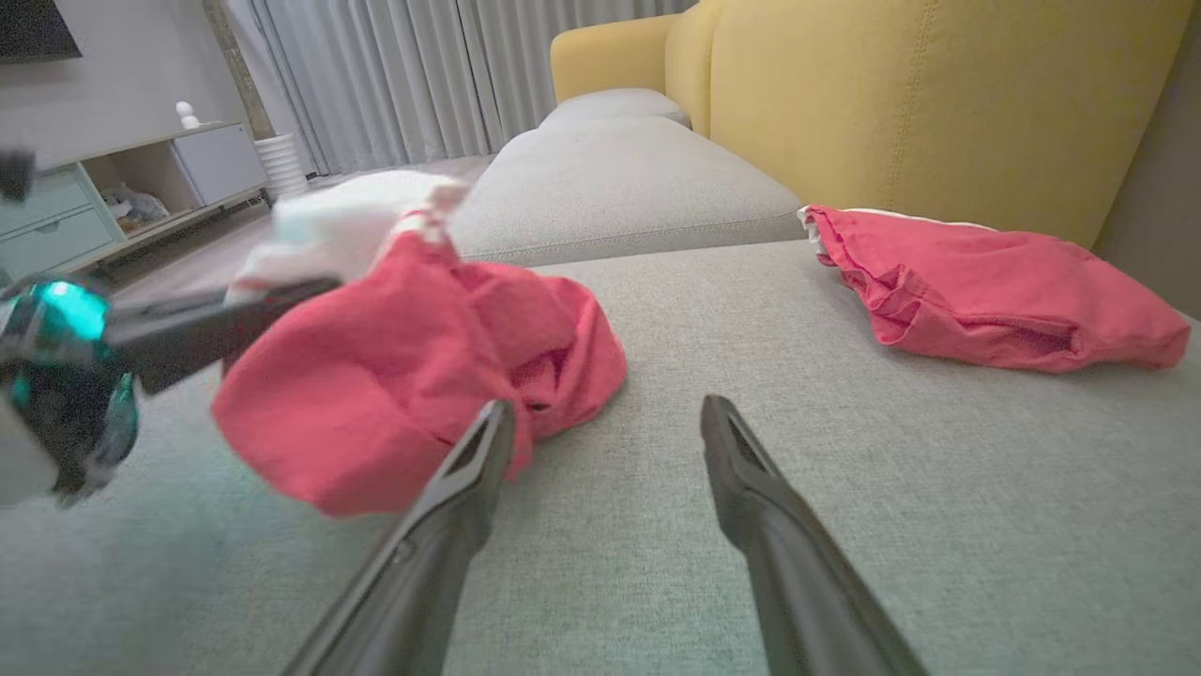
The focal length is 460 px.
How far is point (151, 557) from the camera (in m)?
0.19
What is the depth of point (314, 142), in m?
3.50
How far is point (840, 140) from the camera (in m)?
0.59
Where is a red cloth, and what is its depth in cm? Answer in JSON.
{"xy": [357, 391], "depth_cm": 15.9}
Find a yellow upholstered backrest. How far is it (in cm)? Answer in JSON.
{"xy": [940, 109], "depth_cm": 46.9}
